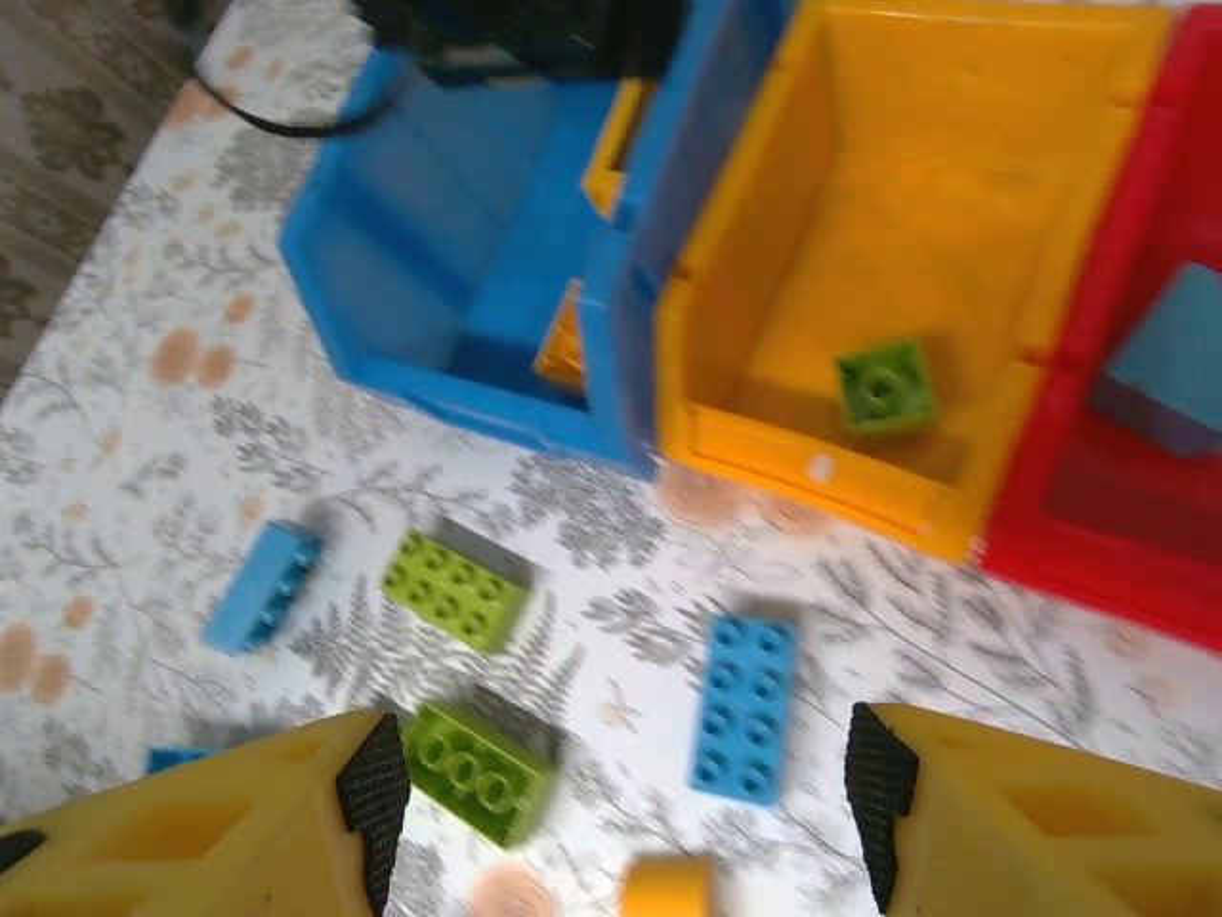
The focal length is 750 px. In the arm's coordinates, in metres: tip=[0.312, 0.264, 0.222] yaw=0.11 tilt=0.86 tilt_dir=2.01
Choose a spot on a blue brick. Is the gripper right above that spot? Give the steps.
Blue brick: pixel (745, 703)
Going straight down, the gripper lands at: (824, 736)
Offset right in the picture ≈ -0.024 m
Offset up in the picture ≈ 0.012 m
Picture right, in the arm's axes = (cos(yaw), sin(yaw)) = (cos(0.11), sin(0.11)) = (0.994, 0.110)
Picture up, in the arm's axes = (-sin(yaw), cos(yaw)) = (-0.110, 0.994)
Move = offset right × picture right + offset up × picture up = -0.024 × (0.994, 0.110) + 0.012 × (-0.110, 0.994) = (-0.025, 0.009) m
Goal = tip + move = (0.312, 0.264) + (-0.025, 0.009) = (0.287, 0.273) m
Length of the move = √((-0.025)² + 0.009²) = 0.027 m
Lined up (within 0.02 m)? 0.027 ≥ 0.02, so no
